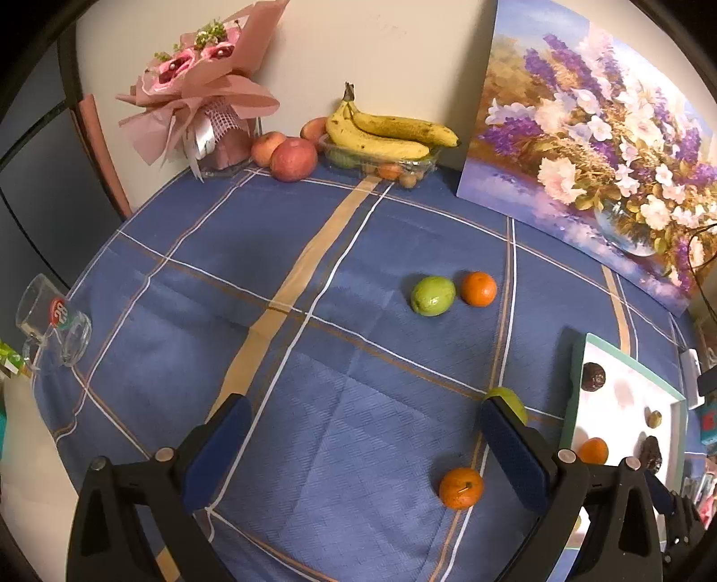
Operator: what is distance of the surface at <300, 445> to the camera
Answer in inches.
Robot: Its depth is about 8.1 in.
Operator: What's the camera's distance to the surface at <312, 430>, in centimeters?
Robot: Around 21.2 cm.
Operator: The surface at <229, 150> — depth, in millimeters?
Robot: It's 377 mm away.
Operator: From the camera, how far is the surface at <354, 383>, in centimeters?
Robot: The surface at <354, 383> sits about 23.5 cm away.
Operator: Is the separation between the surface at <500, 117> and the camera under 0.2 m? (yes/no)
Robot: no
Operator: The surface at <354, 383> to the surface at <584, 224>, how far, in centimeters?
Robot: Straight line: 42.7 cm.
